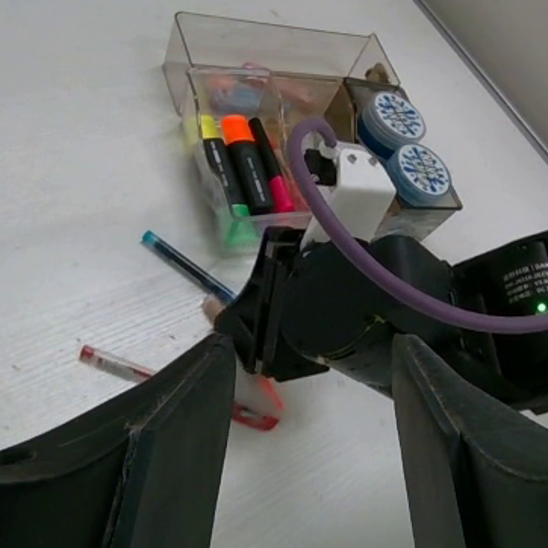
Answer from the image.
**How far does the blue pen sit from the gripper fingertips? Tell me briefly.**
Estimated at 0.354 meters.

